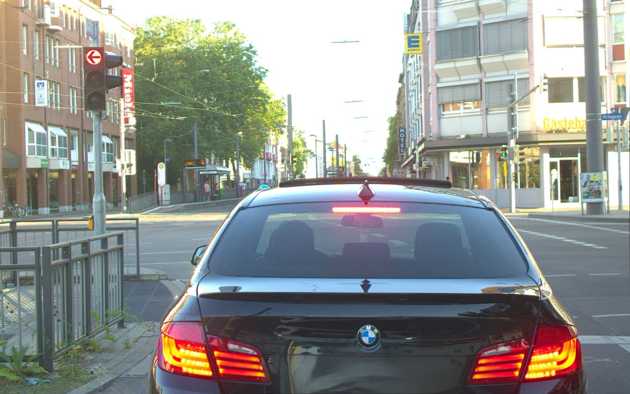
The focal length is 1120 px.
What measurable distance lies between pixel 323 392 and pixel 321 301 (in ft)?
1.05

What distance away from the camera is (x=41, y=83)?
256 ft

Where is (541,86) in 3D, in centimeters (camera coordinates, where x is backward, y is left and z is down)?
(-5657, -1153, -532)

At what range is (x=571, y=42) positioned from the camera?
186 ft

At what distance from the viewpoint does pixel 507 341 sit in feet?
12.9

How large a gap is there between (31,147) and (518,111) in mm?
36217

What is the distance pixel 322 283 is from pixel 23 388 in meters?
4.59

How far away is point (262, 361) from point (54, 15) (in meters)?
78.7

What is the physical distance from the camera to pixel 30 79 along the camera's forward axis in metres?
76.0

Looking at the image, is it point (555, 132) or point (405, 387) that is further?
point (555, 132)

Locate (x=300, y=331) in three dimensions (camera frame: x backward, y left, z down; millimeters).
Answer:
(-3999, 45, 488)

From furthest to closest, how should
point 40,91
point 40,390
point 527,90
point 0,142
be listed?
point 40,91 > point 0,142 > point 527,90 > point 40,390

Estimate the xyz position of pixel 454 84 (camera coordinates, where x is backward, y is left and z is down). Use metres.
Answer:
(-61.03, -7.70, -5.86)

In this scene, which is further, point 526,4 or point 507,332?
point 526,4

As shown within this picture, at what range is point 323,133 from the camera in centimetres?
7697

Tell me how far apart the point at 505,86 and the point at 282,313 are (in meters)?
55.7

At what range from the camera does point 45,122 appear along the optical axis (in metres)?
78.6

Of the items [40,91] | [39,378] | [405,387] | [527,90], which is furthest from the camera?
[40,91]

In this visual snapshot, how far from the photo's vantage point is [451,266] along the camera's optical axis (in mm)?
4622

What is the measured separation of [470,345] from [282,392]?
679mm

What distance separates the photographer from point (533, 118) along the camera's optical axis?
2256 inches

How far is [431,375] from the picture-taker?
12.6ft
